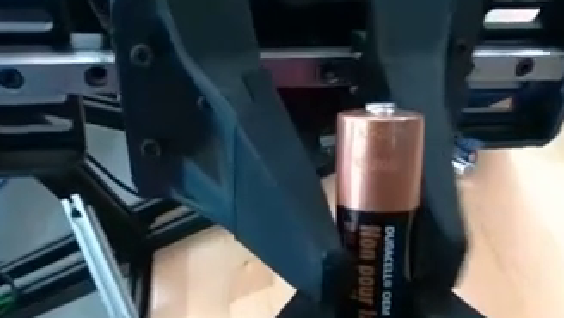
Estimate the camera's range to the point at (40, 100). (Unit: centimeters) 15.7 centimeters
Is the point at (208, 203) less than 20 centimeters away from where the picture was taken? yes
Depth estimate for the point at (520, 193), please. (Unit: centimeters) 45.8 centimeters
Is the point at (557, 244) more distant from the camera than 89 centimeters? no
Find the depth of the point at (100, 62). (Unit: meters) 0.146 meters
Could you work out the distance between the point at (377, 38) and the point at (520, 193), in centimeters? 37.6 centimeters
